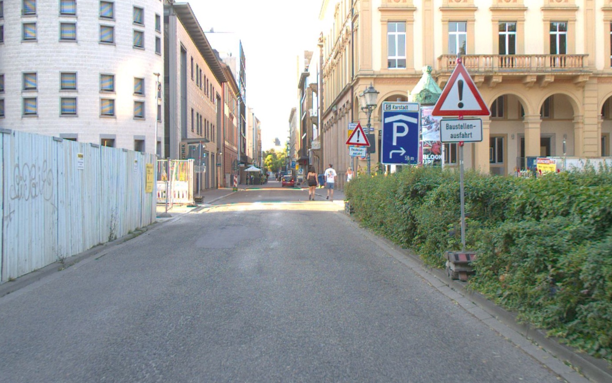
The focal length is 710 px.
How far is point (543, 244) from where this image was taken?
7.30 m

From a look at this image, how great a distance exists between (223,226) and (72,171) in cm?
890

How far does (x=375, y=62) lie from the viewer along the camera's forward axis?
45.0 m

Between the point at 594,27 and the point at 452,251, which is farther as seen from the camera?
the point at 594,27

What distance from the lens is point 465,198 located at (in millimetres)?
11830

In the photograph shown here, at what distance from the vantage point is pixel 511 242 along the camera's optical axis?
825cm

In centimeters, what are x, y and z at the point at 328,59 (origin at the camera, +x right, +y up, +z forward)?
(218, 1230, 7001)

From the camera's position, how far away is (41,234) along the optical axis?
36.3 feet

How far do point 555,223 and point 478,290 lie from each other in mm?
1340

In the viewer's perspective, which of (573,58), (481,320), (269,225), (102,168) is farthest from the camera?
(573,58)

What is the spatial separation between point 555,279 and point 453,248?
3400 millimetres

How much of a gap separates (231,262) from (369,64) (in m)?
33.8

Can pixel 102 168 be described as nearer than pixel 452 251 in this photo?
No

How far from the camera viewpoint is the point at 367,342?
22.0 feet

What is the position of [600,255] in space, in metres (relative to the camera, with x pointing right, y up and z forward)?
(2.38, -0.49, 5.82)

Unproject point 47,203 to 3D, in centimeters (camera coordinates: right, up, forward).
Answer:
(-413, -19, 1132)

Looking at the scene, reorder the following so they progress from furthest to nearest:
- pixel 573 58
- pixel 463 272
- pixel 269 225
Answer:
pixel 573 58 → pixel 269 225 → pixel 463 272

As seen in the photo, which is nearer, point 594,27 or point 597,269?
point 597,269

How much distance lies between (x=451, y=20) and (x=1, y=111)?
27162 millimetres

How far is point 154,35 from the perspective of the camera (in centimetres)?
3936

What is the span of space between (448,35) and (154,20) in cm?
1850

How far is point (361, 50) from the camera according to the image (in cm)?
4489

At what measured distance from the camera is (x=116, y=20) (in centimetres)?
3698
